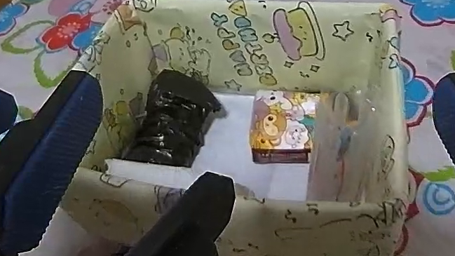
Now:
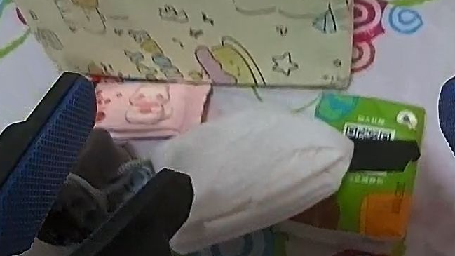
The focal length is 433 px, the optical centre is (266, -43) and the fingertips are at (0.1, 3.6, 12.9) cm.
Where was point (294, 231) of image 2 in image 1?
out of view
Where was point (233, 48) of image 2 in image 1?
out of view
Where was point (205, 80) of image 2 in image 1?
out of view
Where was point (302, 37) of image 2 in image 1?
out of view
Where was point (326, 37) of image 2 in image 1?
out of view
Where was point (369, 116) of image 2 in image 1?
out of view
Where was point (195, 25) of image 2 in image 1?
[239, 246]
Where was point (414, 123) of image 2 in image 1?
out of view
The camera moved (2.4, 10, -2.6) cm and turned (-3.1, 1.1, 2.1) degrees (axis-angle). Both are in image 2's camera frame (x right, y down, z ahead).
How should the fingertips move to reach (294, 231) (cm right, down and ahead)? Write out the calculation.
In image 1: out of view, so can't triangulate
Estimated depth ≈ 15.3 cm
Right of the camera ≈ 1.2 cm
Down from the camera ≈ 11.3 cm
From the fingertips = (right, down, depth) - fingertips = (1.2, 11.3, 15.3) - (0.1, 3.6, 12.9) = (1.1, 7.7, 2.4) cm
Would closing now pinch that exact spot? no
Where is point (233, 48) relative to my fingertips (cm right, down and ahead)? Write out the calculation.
In image 1: out of view, so can't triangulate
Estimated depth ≈ 22.0 cm
Right of the camera = (x - centre x) × depth / focal length = (233 - 266) × 22.0 / 433 = -1.7 cm
Down from the camera = (y - centre y) × depth / focal length = (48 - (-43)) × 22.0 / 433 = 4.6 cm
From the fingertips = (right, down, depth) - fingertips = (-1.7, 4.6, 22.0) - (0.1, 3.6, 12.9) = (-1.8, 1.0, 9.1) cm
Would closing now pinch that exact spot? no
